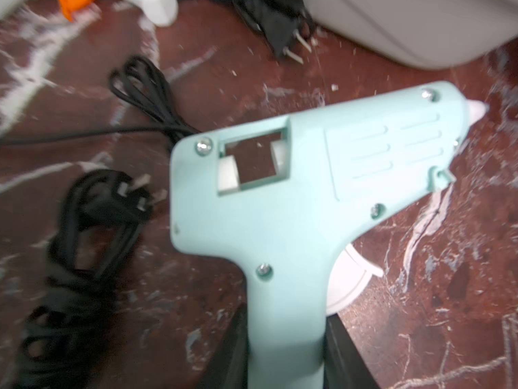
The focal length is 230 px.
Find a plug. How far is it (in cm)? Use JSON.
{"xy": [122, 202], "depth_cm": 12.3}
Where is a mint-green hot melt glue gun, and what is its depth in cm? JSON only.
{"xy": [363, 155], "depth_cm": 7.2}
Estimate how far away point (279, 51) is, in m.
0.166
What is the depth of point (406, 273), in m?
0.162
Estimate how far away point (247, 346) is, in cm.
7.8
